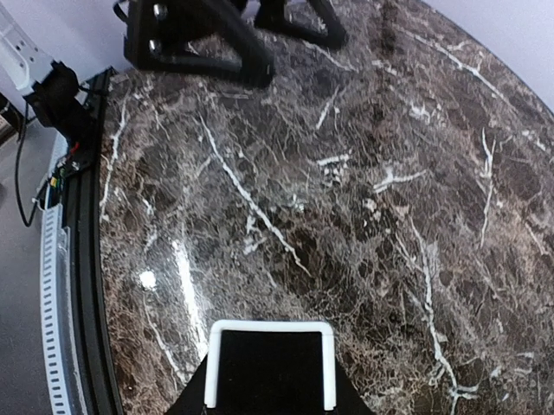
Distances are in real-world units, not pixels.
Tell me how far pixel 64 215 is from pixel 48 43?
41.5 centimetres

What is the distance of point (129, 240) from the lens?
343mm

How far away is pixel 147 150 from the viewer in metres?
0.407

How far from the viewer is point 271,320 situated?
27.1 cm

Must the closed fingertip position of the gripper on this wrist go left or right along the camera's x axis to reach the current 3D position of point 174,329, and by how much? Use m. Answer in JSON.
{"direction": "left", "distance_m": 0.099}

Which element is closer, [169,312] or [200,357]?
[200,357]

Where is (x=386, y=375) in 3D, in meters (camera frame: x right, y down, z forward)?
(0.107, 0.152, 0.225)

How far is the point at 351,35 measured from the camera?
449 mm

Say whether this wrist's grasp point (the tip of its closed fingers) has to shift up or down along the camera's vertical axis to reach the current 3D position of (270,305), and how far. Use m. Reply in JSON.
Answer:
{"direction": "down", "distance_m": 0.042}

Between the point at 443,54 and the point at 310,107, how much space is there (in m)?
0.268

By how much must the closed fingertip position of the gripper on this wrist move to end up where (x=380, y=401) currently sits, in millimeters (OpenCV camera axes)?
(100, 122, 122)

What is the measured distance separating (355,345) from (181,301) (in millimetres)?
181

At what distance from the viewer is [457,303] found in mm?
239

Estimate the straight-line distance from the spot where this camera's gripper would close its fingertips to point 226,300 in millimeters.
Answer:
203

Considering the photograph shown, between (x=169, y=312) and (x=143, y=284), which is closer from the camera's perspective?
(x=169, y=312)

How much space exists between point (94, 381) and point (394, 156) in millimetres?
443

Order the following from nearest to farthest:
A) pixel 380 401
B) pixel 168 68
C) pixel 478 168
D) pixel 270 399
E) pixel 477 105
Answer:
1. pixel 270 399
2. pixel 168 68
3. pixel 380 401
4. pixel 478 168
5. pixel 477 105

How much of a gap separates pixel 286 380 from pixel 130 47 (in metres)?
0.162

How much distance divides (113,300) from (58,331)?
106mm

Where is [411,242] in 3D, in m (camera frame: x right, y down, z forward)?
(0.145, 0.035, 0.276)

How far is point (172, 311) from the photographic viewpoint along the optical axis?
292mm

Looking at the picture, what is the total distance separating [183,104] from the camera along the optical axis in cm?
43.8

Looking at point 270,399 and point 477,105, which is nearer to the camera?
point 270,399

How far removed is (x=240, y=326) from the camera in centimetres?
6.6

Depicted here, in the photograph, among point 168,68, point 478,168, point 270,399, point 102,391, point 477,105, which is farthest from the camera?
point 477,105

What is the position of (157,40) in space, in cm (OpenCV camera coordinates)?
(-5.8, -8.7, 12.9)

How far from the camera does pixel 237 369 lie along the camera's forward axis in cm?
6.2
